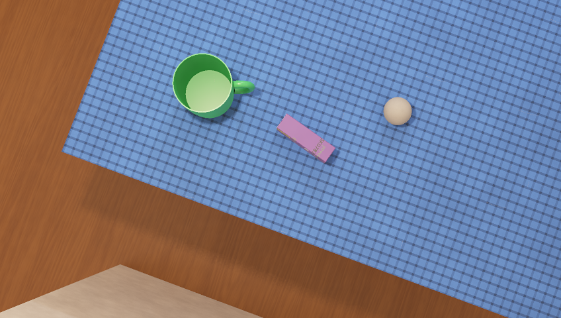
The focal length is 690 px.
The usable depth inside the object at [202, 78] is 9.9 cm.
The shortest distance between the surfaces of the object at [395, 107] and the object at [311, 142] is 9.1 cm.
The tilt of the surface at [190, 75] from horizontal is 85 degrees.
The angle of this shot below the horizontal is 87 degrees.
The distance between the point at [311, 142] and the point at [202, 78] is 20.0 cm.
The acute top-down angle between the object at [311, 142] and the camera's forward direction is 57 degrees.
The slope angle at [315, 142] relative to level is 0 degrees.
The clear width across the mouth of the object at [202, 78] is 8.2 cm.
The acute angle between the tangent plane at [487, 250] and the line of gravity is 90 degrees.
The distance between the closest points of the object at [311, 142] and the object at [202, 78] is 6.1 cm.
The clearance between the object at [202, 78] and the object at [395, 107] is 20.0 cm.
